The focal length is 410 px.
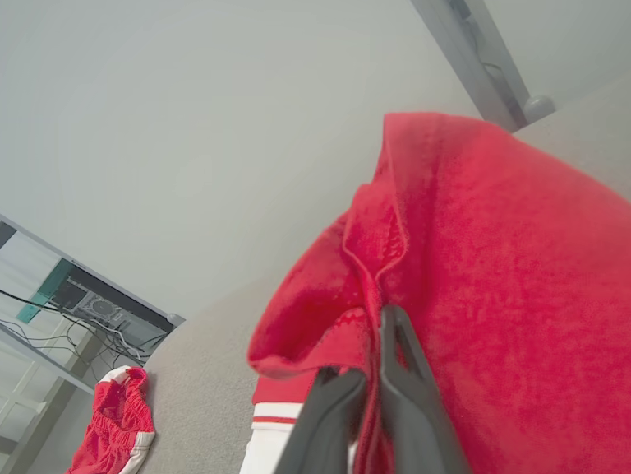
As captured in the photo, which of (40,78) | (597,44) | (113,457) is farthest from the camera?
(40,78)

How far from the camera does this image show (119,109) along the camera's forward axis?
2.425 feet

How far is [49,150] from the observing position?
840 millimetres

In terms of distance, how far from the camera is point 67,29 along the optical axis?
66.0 centimetres

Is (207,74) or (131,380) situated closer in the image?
(131,380)

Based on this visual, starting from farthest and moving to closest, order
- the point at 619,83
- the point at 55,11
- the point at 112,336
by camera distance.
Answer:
the point at 112,336 → the point at 55,11 → the point at 619,83

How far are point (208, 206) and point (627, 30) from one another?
72.6 cm

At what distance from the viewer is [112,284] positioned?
1.063 meters

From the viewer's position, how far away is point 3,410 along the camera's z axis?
2.159 meters

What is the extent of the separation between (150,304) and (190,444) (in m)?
0.835

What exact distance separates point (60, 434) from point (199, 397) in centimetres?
224.6

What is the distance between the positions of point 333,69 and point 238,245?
0.446 metres

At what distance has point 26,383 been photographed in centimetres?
225.9

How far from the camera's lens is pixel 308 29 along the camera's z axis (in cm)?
57.5

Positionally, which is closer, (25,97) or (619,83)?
(619,83)

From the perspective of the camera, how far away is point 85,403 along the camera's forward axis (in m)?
2.120

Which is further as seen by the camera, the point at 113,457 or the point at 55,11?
the point at 55,11

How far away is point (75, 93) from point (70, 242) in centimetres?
43.1

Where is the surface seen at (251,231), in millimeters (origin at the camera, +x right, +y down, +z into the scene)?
(-130, -8, 873)

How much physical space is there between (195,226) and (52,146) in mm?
282

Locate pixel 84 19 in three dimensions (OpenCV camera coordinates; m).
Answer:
(-0.322, -0.303, 0.643)

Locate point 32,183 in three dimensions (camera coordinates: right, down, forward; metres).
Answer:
(-0.573, -0.106, 0.915)

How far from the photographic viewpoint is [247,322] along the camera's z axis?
430 mm
